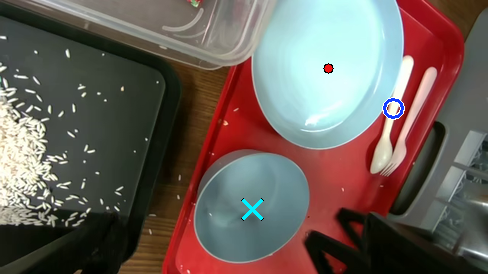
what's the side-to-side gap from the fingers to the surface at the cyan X right 0.009m
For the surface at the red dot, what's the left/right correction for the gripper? right 0.093m
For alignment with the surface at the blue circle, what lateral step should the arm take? right 0.193m
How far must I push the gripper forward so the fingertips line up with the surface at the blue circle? about 0.233m
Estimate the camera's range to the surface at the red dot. about 0.273m
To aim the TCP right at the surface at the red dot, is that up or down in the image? up
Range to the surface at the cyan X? about 0.293m
